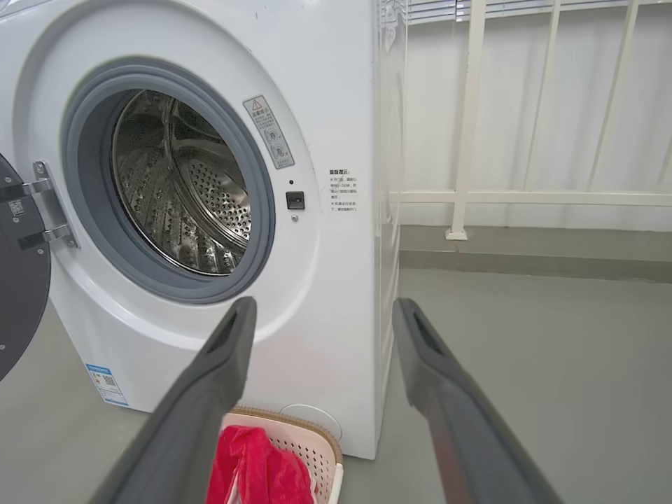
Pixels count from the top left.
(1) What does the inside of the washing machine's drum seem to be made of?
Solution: It seems to be made of shiny metal, probably stainless steel.
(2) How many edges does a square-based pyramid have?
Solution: Eight edges
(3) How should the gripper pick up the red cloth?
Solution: Pinch a loose fold and lift gently.
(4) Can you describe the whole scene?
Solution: A white front-loading washing machine stands with its round door open on a grey floor. In front of it is a light-coloured basket holding red fabric, between the two dark fingers of a gripper. A pale railing runs along a white wall on the right.
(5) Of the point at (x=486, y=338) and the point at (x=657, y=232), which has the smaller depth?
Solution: Measured from the camera, the closer of the point at (x=486, y=338) and the point at (x=657, y=232) is the point at (x=486, y=338).
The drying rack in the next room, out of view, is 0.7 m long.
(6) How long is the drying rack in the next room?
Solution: 0.7 m
